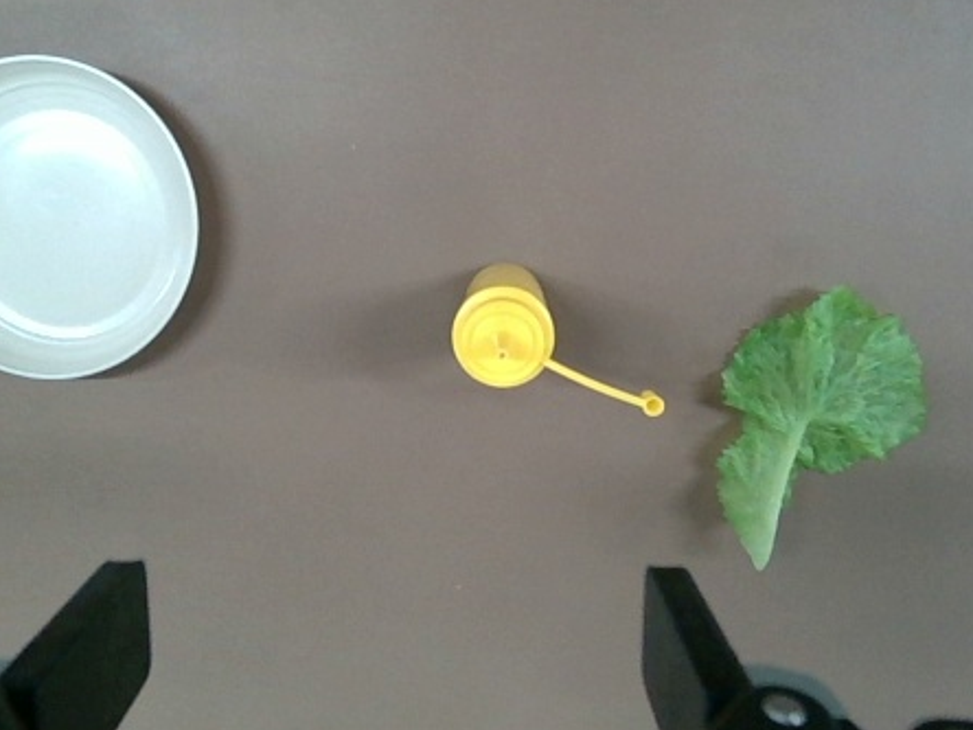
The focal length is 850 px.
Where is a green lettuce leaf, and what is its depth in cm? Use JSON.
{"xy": [827, 384], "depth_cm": 50.3}
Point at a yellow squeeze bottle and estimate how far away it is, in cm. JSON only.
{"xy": [505, 329], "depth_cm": 37.9}
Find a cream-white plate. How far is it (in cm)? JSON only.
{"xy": [42, 191], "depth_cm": 53.5}
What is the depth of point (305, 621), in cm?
56.6
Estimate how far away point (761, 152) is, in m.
0.51
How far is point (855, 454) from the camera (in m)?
0.52
